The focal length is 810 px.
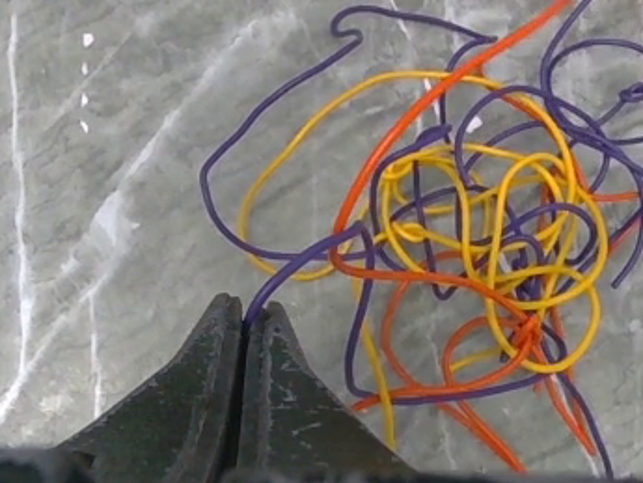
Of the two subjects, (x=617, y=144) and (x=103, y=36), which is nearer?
(x=103, y=36)

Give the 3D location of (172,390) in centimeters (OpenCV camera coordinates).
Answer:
(-1.8, 1.8, 9.8)

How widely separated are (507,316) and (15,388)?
0.150 metres

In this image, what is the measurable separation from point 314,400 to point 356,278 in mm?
155

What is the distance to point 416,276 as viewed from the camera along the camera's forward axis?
24.6 cm

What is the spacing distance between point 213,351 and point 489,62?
19.3cm

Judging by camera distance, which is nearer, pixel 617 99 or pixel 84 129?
pixel 84 129

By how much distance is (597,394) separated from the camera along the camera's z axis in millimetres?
258

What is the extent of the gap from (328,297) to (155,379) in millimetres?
149

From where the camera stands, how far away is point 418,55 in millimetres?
272

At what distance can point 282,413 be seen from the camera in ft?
0.301

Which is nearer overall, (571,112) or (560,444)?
(560,444)

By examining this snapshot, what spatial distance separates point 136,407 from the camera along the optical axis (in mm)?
94

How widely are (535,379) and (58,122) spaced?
0.555 ft

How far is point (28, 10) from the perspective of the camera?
25.2 cm

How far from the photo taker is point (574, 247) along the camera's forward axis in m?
0.262

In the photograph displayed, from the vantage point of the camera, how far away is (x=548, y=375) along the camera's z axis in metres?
0.256

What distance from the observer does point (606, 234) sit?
266 mm

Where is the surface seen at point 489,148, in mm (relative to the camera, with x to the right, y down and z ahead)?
(54, -30, 264)

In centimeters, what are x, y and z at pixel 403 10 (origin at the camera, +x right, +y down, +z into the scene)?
(2.8, -7.9, 27.4)
